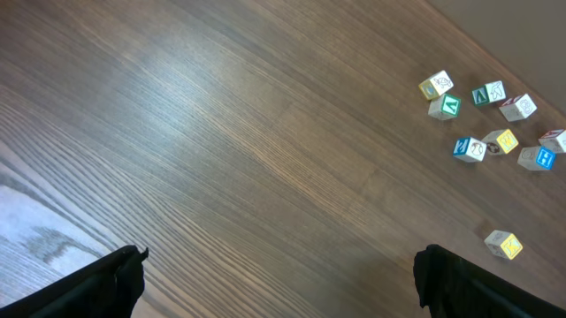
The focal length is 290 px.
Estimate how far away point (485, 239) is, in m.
0.468
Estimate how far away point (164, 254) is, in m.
0.393
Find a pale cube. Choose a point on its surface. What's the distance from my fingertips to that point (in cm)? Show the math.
Where the fingertips would meet: at (280, 261), depth ~ 9.5 cm
Pale cube: at (501, 242), depth ~ 44.2 cm
Forward = object depth - fingertip depth = 44.2 - 9.5 = 34.7 cm
Right of the fingertips ~ 34.1 cm
Down from the fingertips ~ 9.5 cm
Straight-line distance = sqrt(forward**2 + right**2 + down**2) = sqrt(34.7**2 + 34.1**2 + 9.5**2) = 49.6 cm
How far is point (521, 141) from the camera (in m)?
0.493
